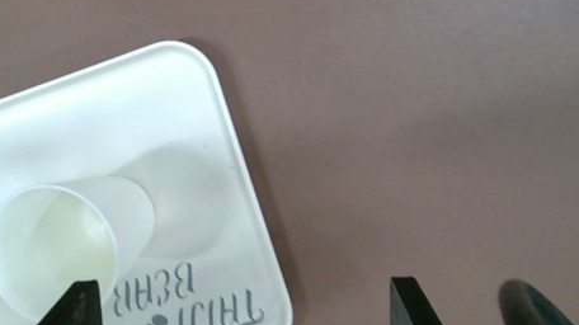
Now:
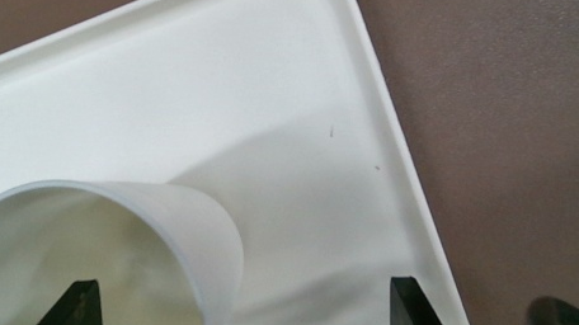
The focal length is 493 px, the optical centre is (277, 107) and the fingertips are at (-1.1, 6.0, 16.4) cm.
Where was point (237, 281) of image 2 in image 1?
[150, 231]
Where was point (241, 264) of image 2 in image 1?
[152, 221]
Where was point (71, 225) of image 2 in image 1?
[53, 201]
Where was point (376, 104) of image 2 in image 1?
[228, 133]
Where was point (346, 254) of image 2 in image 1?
[213, 216]
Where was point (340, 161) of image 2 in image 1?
[210, 163]
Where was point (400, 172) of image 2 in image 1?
[242, 172]
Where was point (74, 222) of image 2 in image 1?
[55, 204]
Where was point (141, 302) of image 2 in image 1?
[95, 243]
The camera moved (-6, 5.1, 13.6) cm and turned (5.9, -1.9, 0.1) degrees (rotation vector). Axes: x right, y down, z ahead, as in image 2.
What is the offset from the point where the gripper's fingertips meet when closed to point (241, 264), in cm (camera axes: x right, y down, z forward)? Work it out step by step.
Same point in image 1: (152, 221)
Lens distortion: small
Without the rotation = (152, 221) rotated by (-5.9, 1.9, -0.1) degrees = (166, 275)
Disparity in x = 166 - 241 = -75 px
Pixels from centre = 166 - 277 = -111 px
Depth = (focal length * move right - pixels from centre * move ahead) / disparity = (493 * (-6) - (-111) * 13.6) / (-75) = (-2958 - (-1509.6)) / (-75) = -1448.4 / (-75) = 19.3 cm
Right of the camera = (x - centre x) * depth / focal length = (241 - 277) * 19.3 / 493 = -1.4 cm
Down from the camera = (y - centre y) * depth / focal length = (264 - 107) * 19.3 / 493 = 6.1 cm
Offset = (right, down, depth) - fingertips = (-1.4, 6.1, 19.3) - (-1.1, 6.0, 16.4) = (-0.3, 0.1, 2.9) cm
Between the fingers? no
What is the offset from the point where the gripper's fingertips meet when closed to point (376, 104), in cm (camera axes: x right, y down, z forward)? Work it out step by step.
Same point in image 1: (228, 133)
Lens distortion: small
Without the rotation = (228, 133) rotated by (-5.9, 1.9, -0.1) degrees = (244, 184)
Disparity in x = 244 - 376 = -132 px
Pixels from centre = 244 - 277 = -33 px
Depth = (focal length * move right - pixels from centre * move ahead) / disparity = (493 * (-6) - (-33) * 13.6) / (-132) = (-2958 - (-448.8)) / (-132) = -2509.2 / (-132) = 19.0 cm
Right of the camera = (x - centre x) * depth / focal length = (376 - 277) * 19.0 / 493 = 3.8 cm
Down from the camera = (y - centre y) * depth / focal length = (104 - 107) * 19.0 / 493 = -0.1 cm
Offset = (right, down, depth) - fingertips = (3.8, -0.1, 19.0) - (-1.1, 6.0, 16.4) = (4.9, -6.1, 2.6) cm
Between the fingers? no
